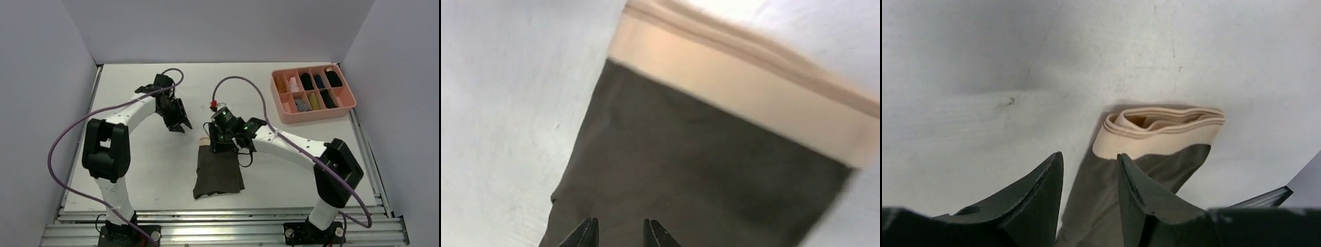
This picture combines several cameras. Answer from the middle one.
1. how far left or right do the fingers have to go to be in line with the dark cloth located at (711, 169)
2.3 inches right.
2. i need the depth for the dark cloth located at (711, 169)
8.4 inches.
